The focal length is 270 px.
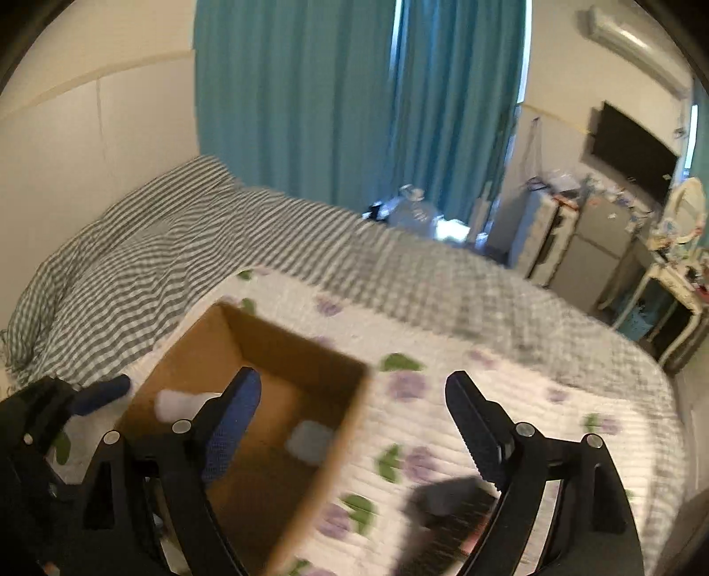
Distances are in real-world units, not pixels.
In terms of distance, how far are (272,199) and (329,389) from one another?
535 mm

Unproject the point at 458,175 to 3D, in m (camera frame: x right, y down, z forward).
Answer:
(0.790, -0.926, 1.818)

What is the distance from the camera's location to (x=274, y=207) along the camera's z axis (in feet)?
1.972

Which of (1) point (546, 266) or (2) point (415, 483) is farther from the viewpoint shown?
(1) point (546, 266)

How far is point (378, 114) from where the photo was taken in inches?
62.20

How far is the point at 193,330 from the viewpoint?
243 millimetres

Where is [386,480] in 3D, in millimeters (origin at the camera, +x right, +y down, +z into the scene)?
(33, 194, 241)

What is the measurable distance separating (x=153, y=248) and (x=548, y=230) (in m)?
1.780

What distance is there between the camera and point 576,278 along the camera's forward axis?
1309mm

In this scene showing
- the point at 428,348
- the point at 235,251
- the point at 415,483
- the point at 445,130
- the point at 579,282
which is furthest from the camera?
the point at 445,130

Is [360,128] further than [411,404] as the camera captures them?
Yes

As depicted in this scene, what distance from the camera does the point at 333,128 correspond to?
51.03 inches

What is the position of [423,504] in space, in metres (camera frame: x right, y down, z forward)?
(0.073, 0.217, 0.220)

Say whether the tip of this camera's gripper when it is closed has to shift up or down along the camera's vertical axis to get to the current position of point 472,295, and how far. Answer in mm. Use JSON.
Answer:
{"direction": "up", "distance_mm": 39}

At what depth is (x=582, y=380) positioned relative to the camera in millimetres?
308

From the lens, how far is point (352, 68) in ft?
3.764

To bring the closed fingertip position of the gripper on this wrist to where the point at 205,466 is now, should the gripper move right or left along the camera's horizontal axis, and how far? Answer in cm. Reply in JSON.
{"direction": "left", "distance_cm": 4.3}

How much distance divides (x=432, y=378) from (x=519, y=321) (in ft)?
0.599

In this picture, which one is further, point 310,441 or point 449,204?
point 449,204

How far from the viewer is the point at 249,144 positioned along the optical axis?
962 mm

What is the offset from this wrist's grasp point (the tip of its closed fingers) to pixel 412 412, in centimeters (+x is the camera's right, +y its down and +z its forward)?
(6.5, 9.4, 15.7)

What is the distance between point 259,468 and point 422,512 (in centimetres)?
18.1

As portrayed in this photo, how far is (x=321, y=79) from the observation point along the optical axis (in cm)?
102.9

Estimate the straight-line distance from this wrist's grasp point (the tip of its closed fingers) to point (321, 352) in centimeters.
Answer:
10.9

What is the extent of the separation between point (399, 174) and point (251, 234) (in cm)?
187.5

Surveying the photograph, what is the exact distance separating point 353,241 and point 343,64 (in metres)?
1.300

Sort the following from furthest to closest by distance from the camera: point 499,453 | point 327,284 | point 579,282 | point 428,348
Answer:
point 579,282 > point 327,284 > point 428,348 > point 499,453
